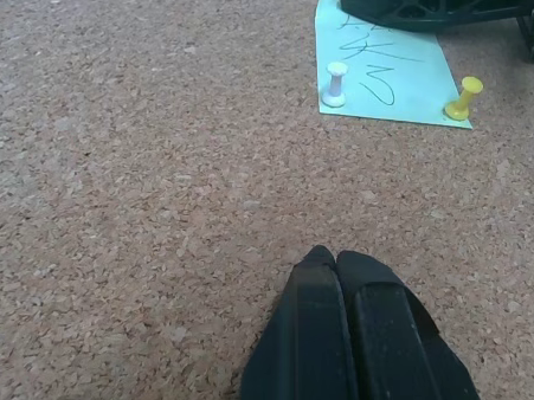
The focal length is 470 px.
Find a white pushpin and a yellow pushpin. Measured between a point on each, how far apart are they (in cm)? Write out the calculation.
White pushpin: pixel (334, 97), depth ≈ 14.8 cm
Yellow pushpin: pixel (457, 109), depth ≈ 15.2 cm
Difference across the image ≈ 4.1 cm
Depth difference = 15.2 - 14.8 = 0.4 cm
Straight-line distance = √(difference across the image² + depth difference²) = √(4.1² + 0.4²) = 4.1 cm
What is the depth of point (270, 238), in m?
0.112
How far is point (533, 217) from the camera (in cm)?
12.8
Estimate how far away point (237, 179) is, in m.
0.124
